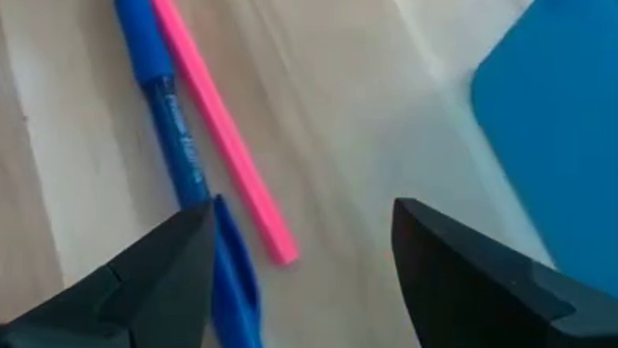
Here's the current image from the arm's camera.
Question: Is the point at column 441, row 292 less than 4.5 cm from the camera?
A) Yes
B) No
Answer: B) No

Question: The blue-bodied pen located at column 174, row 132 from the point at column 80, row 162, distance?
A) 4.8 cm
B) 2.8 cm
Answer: B) 2.8 cm

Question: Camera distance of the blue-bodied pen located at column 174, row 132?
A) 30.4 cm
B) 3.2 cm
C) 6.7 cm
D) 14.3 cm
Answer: D) 14.3 cm

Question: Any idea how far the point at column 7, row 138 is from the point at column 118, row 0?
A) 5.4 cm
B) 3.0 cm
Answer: A) 5.4 cm

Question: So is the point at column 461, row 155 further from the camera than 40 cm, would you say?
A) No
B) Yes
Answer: A) No

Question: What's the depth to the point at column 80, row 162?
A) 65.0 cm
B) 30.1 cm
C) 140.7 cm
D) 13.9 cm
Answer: D) 13.9 cm

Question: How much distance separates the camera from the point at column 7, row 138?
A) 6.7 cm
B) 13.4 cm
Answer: B) 13.4 cm

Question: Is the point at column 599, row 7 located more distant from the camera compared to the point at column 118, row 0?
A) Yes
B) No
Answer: B) No

